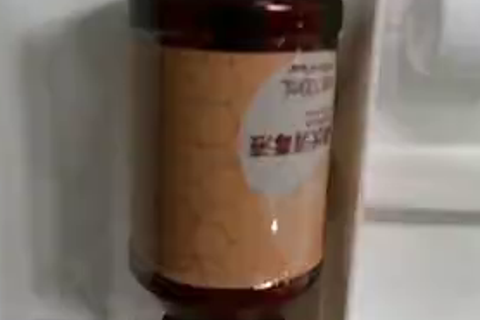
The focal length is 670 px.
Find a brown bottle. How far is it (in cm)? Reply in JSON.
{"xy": [235, 59], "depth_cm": 12.2}
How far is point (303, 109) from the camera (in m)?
0.131
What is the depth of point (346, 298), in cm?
15.3
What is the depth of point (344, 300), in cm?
15.4
